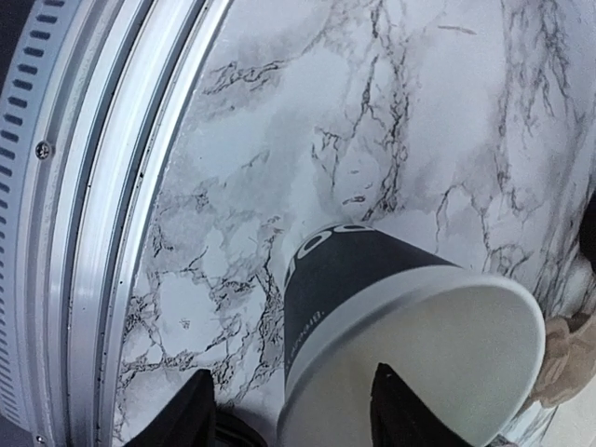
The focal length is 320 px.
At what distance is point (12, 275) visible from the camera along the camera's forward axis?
0.159 m

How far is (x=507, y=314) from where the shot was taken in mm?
81

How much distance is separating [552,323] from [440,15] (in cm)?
21.3

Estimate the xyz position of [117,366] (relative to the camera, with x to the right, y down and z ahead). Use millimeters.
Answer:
(-117, 98, 181)

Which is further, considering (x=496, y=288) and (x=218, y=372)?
(x=218, y=372)

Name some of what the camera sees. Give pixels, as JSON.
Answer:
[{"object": "cup", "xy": [372, 280]}]

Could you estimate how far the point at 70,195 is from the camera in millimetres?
153

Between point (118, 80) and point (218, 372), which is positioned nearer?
point (118, 80)

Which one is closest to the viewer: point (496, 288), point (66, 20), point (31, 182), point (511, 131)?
point (496, 288)

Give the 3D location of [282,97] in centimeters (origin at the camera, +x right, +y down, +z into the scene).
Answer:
(-0.4, -6.2, 15.2)

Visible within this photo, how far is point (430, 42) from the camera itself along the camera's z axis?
0.498 feet

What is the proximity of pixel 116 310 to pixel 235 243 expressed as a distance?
8.8 cm

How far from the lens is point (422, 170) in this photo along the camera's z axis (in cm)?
17.0

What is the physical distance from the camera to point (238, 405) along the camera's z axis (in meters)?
0.197

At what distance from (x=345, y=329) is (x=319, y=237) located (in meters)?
0.096

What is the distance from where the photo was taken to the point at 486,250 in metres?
0.189

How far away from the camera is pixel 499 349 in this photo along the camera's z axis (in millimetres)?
88

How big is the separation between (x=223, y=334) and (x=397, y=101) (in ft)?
0.542
